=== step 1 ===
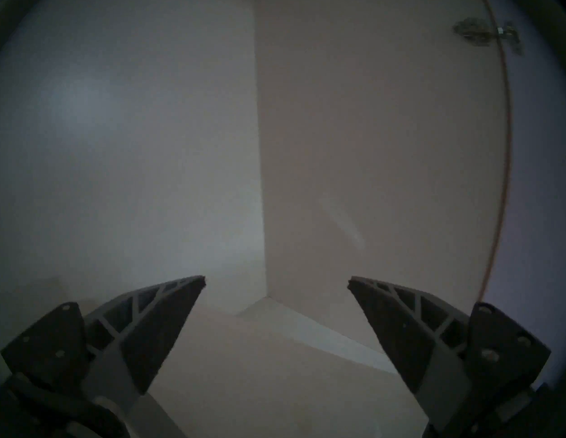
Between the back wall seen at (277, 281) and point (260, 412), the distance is 350 millimeters.
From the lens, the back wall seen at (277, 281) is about 653 millimeters away.
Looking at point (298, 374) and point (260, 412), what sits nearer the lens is point (260, 412).
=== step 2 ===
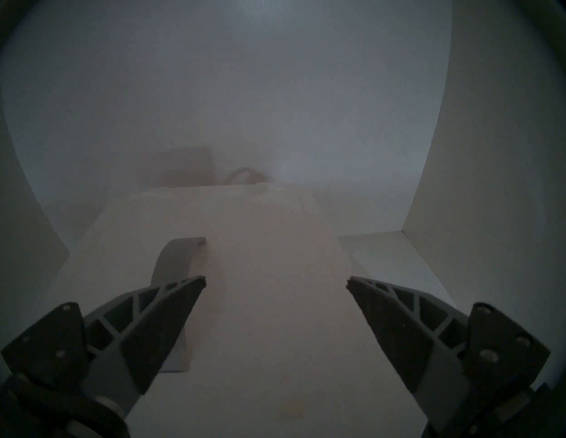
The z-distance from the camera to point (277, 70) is 349 millimeters.
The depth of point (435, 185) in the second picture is 459 millimeters.
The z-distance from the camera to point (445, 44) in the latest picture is 326 millimeters.
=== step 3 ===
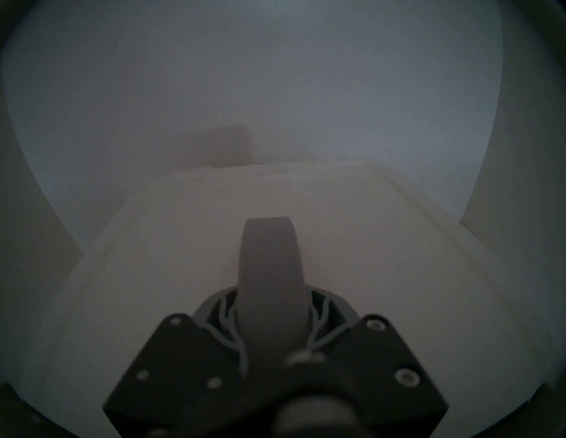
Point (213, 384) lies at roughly 51 millimeters from the camera.
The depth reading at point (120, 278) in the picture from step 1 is 377 millimeters.
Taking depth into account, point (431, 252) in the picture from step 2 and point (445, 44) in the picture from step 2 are 441 millimeters apart.
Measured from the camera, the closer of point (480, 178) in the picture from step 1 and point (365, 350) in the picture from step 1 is point (480, 178) in the picture from step 1.
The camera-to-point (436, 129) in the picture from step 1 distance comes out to 310 millimeters.
